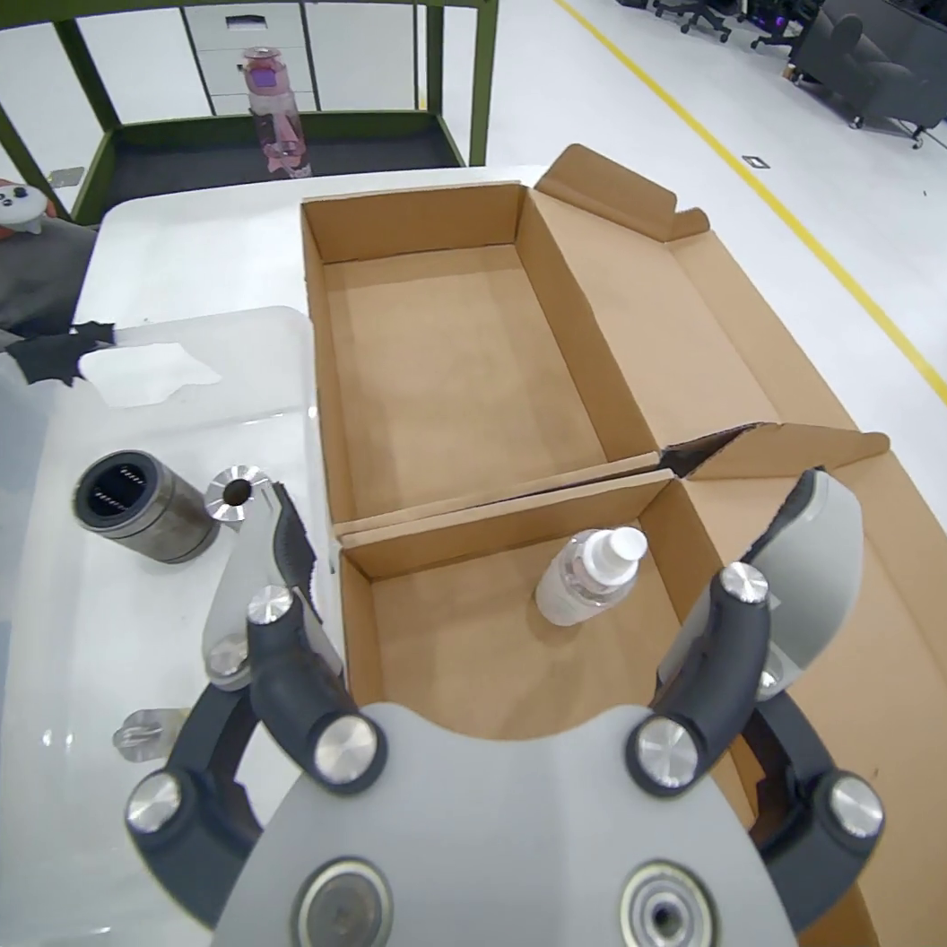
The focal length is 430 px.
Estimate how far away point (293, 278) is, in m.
0.42
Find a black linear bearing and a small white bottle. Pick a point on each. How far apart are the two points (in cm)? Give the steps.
Black linear bearing: pixel (140, 508), depth: about 23.4 cm
Small white bottle: pixel (586, 579), depth: about 20.5 cm
Difference across the image: about 24.9 cm
Depth difference = 23.4 - 20.5 = 2.9 cm
Straight-line distance = sqrt(difference across the image^2 + depth difference^2) = sqrt(24.9^2 + 2.9^2) = 25.1 cm
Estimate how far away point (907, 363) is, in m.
1.45
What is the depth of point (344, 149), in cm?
85.3
